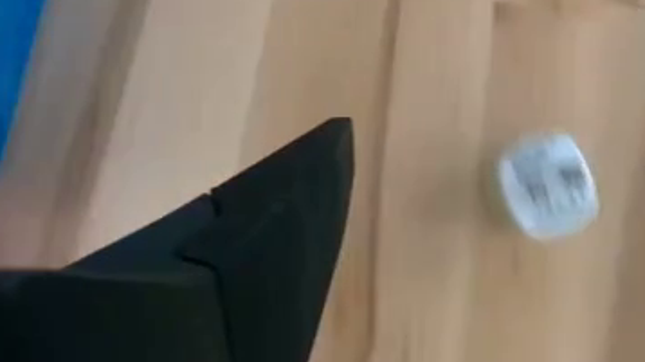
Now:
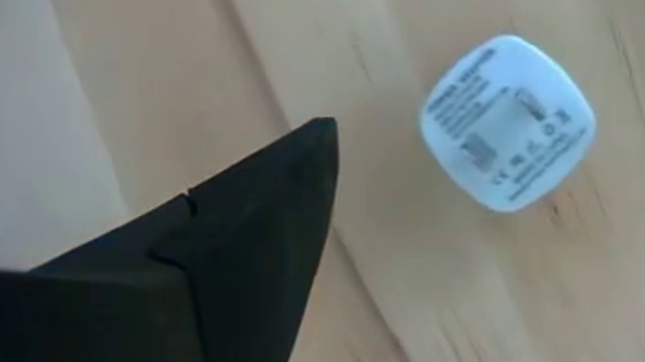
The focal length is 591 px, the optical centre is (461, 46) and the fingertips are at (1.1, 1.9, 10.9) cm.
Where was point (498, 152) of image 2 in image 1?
[548, 196]
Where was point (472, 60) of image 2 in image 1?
[544, 141]
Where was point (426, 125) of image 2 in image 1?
[503, 167]
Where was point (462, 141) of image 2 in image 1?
[528, 183]
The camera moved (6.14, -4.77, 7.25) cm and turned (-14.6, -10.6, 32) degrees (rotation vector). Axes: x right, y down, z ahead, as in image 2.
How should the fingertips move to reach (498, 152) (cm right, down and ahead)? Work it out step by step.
In image 1: (548, 196)
Lens distortion: small
With the camera's turn undone = (548, 196) rotated by (14.6, 10.6, -32) degrees = (684, -48)
Shift in y = -48 - 152 = -200 px
Pixels from centre = -48 - 46 = -94 px
Depth = (focal length · move down - pixels from centre · move ahead) / shift = (591 · (-4.77) - (-94) · 7.25) / (-200) = (-2819.07 - (-681.5)) / (-200) = -2137.57 / (-200) = 10.7 cm
Right of the camera = (x - centre x) · depth / focal length = (498 - 461) · 10.7 / 591 = 0.7 cm
Down from the camera = (y - centre y) · depth / focal length = (152 - 46) · 10.7 / 591 = 1.9 cm
From the fingertips = (right, down, depth) - fingertips = (0.7, 1.9, 10.7) - (1.1, 1.9, 10.9) = (-0.4, 0.0, -0.2) cm
Would the fingertips close on that exact spot? yes
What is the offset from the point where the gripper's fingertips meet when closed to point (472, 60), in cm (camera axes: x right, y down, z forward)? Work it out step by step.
In image 1: (544, 141)
Lens distortion: small
With the camera's turn undone = (544, 141) rotated by (14.6, 10.6, -32) degrees = (653, -95)
Shift in x = 653 - 472 = 181 px
Pixels from centre = 653 - 461 = 192 px
Depth = (focal length · move right - pixels from centre · move ahead) / shift = (591 · 6.14 - 192 · 7.25) / 181 = (3628.74 - 1392) / 181 = 2236.74 / 181 = 12.4 cm
Right of the camera = (x - centre x) · depth / focal length = (472 - 461) · 12.4 / 591 = 0.2 cm
Down from the camera = (y - centre y) · depth / focal length = (60 - 46) · 12.4 / 591 = 0.3 cm
From the fingertips = (right, down, depth) - fingertips = (0.2, 0.3, 12.4) - (1.1, 1.9, 10.9) = (-0.9, -1.6, 1.5) cm
Would the fingertips close on that exact spot? no
